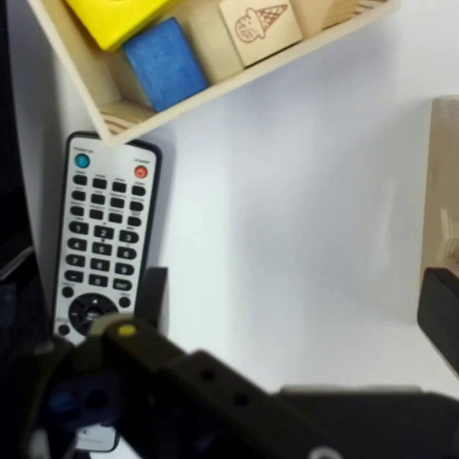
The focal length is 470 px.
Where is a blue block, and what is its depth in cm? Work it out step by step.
Position in the image: (164, 64)
Edges: (137, 79), (192, 50)
Apparent size = sqrt((192 - 137)^2 + (79 - 50)^2) = 62 px
True size: about 3.1 cm
Depth = focal length * true size / apparent size = 470 * 3.1 / 62 = 23.5 cm
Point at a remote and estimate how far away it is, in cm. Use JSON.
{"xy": [106, 236], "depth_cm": 25.7}
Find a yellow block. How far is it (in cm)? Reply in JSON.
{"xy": [118, 20], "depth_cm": 21.7}
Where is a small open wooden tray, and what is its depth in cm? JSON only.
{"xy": [252, 71], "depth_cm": 19.5}
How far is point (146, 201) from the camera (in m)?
0.25
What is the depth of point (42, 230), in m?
0.28
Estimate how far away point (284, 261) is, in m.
0.28
